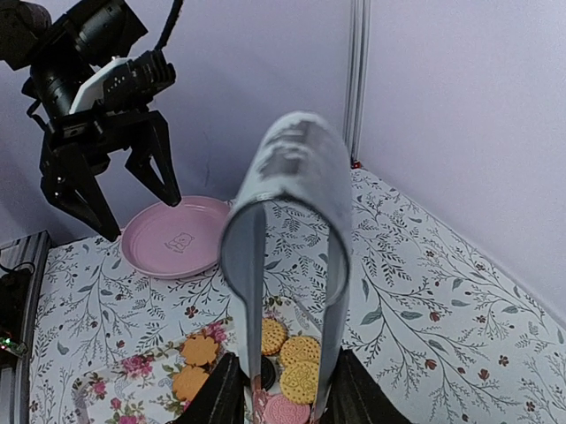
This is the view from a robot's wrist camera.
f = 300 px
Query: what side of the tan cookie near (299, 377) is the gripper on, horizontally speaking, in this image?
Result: Left.
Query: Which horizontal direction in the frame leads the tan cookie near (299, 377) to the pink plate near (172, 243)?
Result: Left.
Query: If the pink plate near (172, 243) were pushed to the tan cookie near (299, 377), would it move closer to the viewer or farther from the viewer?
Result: Closer.
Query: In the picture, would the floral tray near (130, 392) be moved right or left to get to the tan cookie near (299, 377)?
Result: Right.
